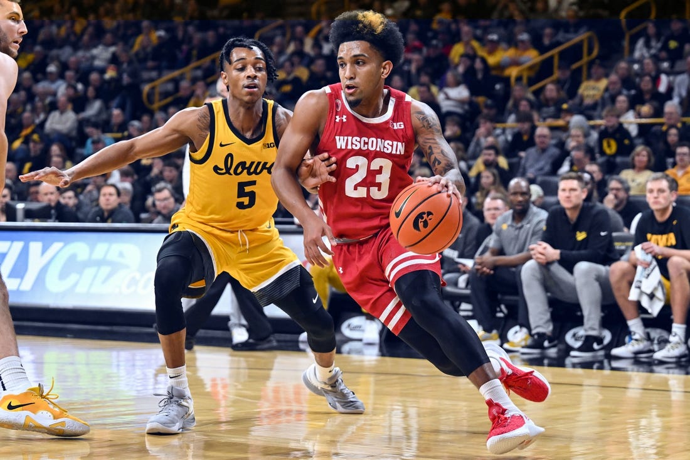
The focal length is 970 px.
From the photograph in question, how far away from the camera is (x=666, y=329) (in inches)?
335

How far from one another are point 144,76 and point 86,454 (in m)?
15.5

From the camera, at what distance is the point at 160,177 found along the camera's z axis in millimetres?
13727

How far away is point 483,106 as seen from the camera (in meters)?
14.2

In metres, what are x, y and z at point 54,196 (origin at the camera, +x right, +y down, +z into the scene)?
(-3.62, -0.42, 12.12)

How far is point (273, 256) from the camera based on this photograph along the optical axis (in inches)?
210

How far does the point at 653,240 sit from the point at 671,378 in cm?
174

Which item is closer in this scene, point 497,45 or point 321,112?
point 321,112

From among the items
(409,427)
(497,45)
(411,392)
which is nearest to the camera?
(409,427)

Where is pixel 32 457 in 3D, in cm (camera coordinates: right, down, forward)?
(-130, 95, 404)

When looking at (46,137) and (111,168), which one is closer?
(111,168)

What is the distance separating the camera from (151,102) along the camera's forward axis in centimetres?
1866

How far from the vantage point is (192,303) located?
8352 mm

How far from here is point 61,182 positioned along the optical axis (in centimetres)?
486

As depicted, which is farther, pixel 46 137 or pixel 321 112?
pixel 46 137

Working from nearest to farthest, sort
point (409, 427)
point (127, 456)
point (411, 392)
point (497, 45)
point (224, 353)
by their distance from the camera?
point (127, 456), point (409, 427), point (411, 392), point (224, 353), point (497, 45)

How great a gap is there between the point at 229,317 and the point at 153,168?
4.94m

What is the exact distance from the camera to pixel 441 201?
4.18 meters

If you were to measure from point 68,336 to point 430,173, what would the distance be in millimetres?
4166

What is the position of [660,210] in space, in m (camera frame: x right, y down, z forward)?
(2.73, -0.17, 8.38)

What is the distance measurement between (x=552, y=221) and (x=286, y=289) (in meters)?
4.24

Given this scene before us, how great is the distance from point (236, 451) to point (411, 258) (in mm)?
1165

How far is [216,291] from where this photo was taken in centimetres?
830
